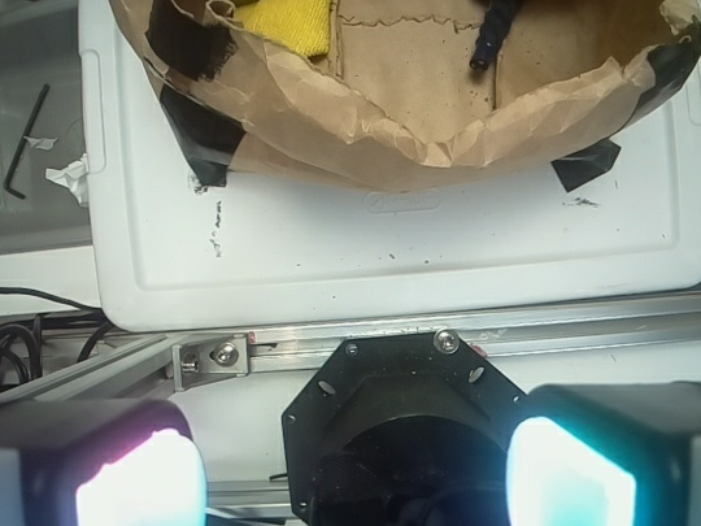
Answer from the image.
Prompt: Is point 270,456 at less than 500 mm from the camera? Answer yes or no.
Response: Yes.

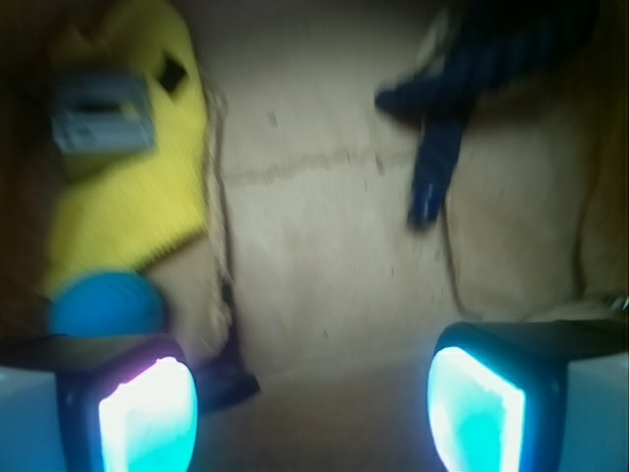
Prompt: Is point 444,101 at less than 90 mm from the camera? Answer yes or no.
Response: No.

